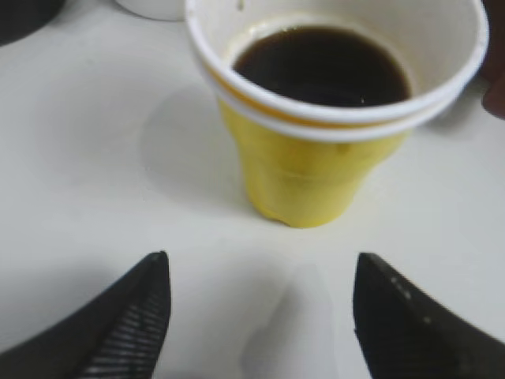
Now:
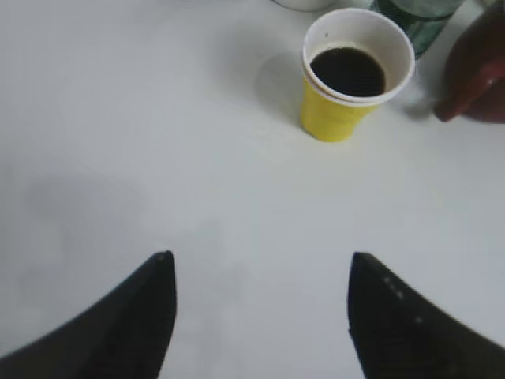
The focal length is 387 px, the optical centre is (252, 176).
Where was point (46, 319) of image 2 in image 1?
out of view
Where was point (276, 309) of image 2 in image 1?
out of view
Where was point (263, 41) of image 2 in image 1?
[140, 80]
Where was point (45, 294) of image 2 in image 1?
out of view
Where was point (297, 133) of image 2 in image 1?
[254, 228]
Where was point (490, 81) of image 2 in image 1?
out of view
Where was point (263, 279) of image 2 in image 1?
out of view
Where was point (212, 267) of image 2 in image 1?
out of view
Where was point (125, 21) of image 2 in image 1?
out of view
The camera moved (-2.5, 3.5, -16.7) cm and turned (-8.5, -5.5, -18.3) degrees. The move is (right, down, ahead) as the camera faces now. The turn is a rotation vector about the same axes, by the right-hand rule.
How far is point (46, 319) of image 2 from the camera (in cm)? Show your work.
Match in image 1: out of view, so can't triangulate
Estimated depth ~ 25.9 cm
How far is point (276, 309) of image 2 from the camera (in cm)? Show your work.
Match in image 1: out of view, so can't triangulate
Estimated depth ~ 26.8 cm
